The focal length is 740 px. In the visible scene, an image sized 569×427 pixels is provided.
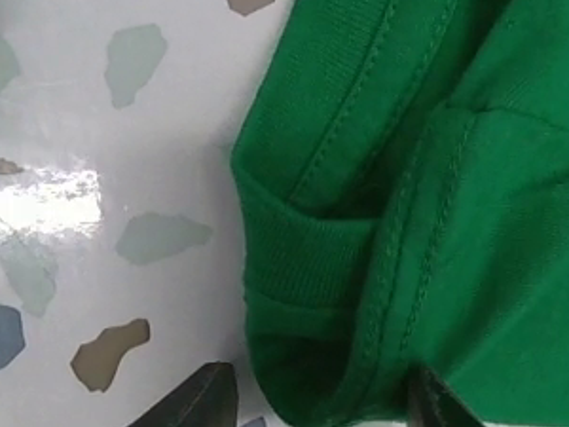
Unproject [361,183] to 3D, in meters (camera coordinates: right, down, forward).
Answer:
(0.014, -0.006, 0.136)

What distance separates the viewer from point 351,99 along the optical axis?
13.0cm

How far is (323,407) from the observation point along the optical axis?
140 mm

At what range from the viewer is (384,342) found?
0.137m

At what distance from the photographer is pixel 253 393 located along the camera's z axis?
0.507ft

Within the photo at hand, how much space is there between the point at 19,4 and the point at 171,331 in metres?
0.065

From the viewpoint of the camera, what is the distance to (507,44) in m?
0.129

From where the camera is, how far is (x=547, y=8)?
12.7 cm

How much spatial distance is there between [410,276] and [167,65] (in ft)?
0.185

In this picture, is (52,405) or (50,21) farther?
(52,405)

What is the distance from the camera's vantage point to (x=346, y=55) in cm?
12.9

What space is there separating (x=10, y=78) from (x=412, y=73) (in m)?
0.068

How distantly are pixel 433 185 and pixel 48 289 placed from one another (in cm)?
7.5

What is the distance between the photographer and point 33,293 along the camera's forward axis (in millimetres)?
144

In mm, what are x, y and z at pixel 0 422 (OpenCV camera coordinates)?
(-57, 42, 153)

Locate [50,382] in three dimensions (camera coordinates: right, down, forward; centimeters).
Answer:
(-4.6, 3.4, 15.1)

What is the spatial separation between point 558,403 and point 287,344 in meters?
0.064

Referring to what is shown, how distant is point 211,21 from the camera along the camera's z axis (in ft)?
0.421

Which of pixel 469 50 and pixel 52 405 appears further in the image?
pixel 52 405

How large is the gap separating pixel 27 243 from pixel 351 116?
2.51 inches

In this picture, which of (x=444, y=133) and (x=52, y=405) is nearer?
(x=444, y=133)
